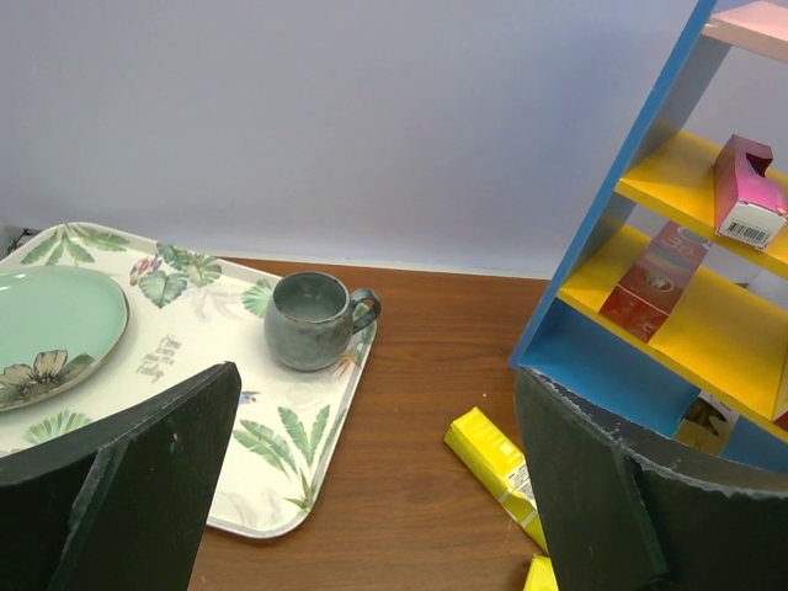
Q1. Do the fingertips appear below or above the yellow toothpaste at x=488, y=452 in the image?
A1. above

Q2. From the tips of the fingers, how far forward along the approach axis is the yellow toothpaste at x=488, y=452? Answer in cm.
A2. about 12.4cm

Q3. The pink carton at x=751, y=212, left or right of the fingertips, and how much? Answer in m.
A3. 0.272m to the right

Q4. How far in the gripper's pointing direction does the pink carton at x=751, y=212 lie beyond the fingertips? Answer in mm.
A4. about 204mm

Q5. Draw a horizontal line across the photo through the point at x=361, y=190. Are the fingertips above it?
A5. no

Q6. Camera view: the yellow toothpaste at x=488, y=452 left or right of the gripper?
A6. right

